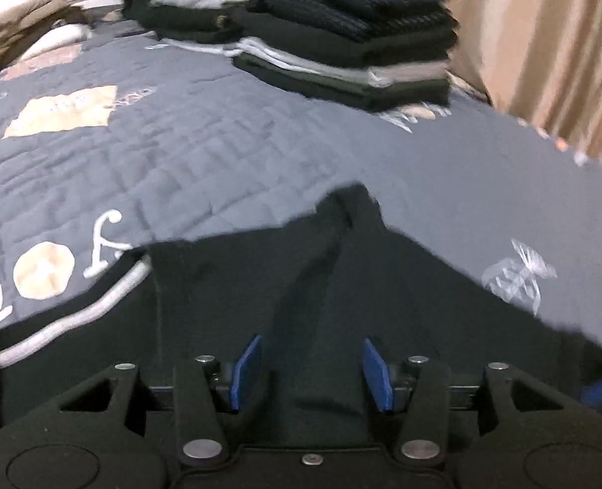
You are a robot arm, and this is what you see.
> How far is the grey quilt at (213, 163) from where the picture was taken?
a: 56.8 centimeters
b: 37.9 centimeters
b
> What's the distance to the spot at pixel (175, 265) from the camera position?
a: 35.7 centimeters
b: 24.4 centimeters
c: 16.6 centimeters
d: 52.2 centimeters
b
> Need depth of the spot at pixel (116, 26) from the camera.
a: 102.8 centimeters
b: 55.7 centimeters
a
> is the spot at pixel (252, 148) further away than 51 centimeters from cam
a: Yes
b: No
b
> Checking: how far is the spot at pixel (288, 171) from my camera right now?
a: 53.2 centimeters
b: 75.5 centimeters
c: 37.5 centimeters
c
